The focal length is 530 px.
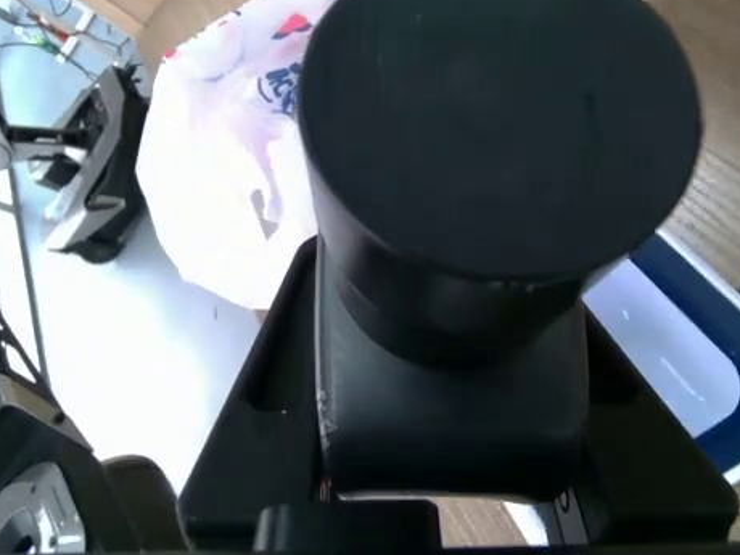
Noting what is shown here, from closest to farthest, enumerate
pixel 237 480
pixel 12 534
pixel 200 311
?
1. pixel 237 480
2. pixel 12 534
3. pixel 200 311

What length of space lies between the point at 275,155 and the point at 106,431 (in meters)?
1.315

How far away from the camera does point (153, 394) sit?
1291 mm

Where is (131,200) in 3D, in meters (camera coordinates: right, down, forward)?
(-0.656, -0.212, 1.443)

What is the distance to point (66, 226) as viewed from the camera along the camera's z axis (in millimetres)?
1400

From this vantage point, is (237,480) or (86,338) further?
(86,338)

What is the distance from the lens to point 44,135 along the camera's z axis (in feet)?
4.577

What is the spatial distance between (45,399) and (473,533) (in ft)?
1.506

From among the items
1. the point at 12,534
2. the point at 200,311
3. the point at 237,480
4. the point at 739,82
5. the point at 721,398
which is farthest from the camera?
the point at 200,311

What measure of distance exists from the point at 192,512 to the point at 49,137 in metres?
1.622

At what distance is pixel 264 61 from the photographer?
37.3 centimetres

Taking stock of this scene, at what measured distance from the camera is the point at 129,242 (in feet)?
4.981

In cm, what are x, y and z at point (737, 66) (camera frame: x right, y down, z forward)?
(16.0, -9.2, 23.0)

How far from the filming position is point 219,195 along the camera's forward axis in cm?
30.5

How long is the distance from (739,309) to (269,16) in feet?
1.112

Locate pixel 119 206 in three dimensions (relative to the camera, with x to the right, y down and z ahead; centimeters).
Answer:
(-67.3, -19.0, 141.5)

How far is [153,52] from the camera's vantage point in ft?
1.952

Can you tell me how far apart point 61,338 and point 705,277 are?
182.8 cm

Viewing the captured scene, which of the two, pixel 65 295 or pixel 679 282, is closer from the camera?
pixel 679 282

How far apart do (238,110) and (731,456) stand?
0.320 meters

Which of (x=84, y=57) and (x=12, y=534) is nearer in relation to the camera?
(x=12, y=534)

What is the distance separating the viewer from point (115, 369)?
141.3cm

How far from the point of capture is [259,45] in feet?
1.203
